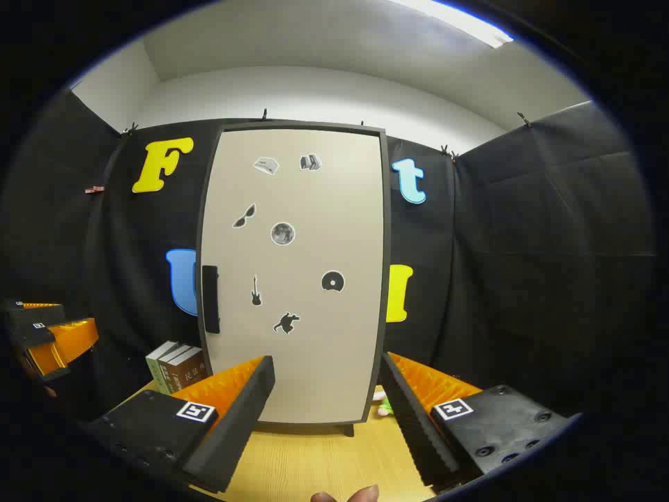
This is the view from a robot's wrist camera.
the spot at (368, 349) depth: 41.6 cm
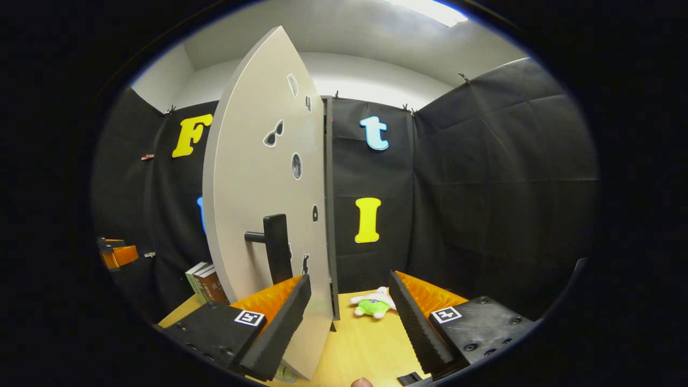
the spot at (337, 203) depth: 93.3 cm
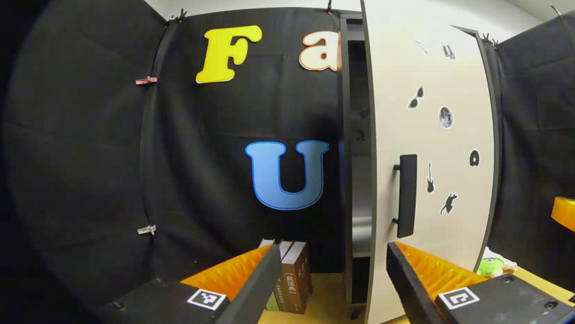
the spot at (243, 216) depth: 90.0 cm
